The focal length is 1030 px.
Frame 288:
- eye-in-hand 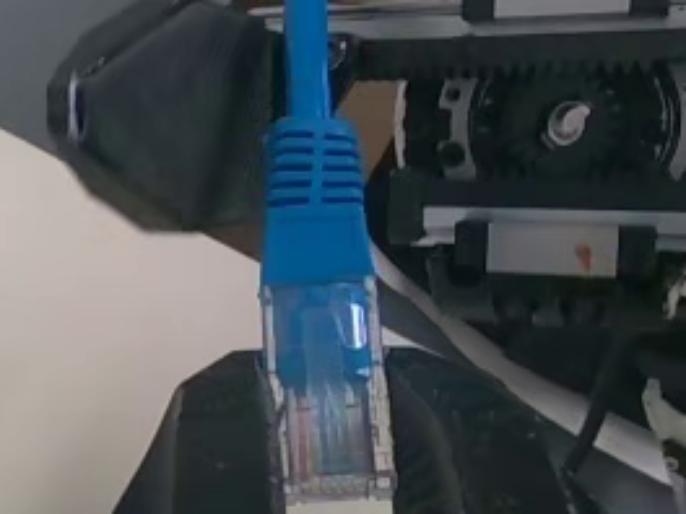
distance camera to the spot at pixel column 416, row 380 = 9.3 cm
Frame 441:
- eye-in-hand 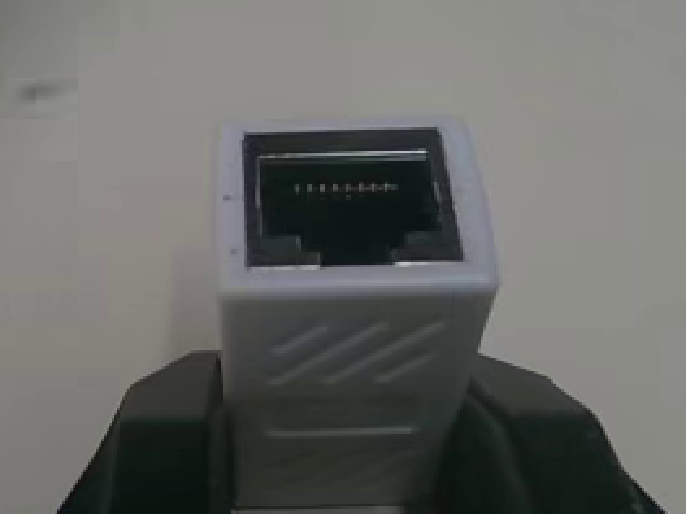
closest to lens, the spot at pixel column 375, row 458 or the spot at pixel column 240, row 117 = the spot at pixel column 375, row 458
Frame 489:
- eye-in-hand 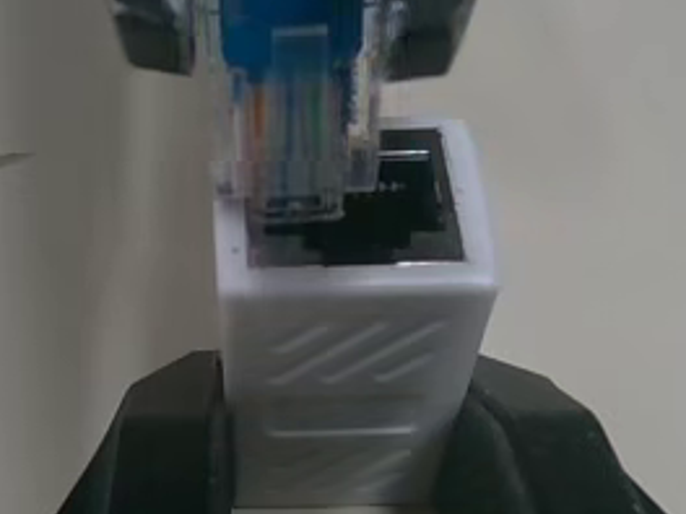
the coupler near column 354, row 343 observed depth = 7.6 cm
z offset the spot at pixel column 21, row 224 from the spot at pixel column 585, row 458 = 4.4 cm
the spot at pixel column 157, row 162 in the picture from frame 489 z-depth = 12.6 cm
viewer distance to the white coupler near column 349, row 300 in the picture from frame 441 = 7.4 cm
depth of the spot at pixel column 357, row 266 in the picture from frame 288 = 10.1 cm
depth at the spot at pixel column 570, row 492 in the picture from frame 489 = 7.1 cm
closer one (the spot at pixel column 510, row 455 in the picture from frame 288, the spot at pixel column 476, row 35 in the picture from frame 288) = the spot at pixel column 510, row 455 in the picture from frame 288
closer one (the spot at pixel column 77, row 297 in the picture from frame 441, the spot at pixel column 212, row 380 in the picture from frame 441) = the spot at pixel column 212, row 380 in the picture from frame 441
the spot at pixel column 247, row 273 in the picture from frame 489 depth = 7.3 cm
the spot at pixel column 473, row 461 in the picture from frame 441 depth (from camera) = 8.2 cm
